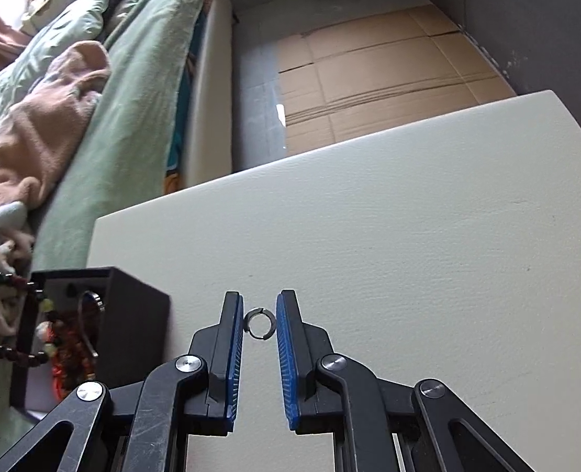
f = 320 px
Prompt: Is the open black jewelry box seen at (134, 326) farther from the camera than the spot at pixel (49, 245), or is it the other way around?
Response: spot at pixel (49, 245)

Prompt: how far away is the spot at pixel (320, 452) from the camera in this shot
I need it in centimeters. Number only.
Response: 14.3

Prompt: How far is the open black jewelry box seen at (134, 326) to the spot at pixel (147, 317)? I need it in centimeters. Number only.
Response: 1.4

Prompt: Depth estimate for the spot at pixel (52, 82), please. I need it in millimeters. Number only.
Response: 378

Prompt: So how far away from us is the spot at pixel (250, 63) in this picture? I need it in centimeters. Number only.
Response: 105.2

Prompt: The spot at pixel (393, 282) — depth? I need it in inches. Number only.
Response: 6.8

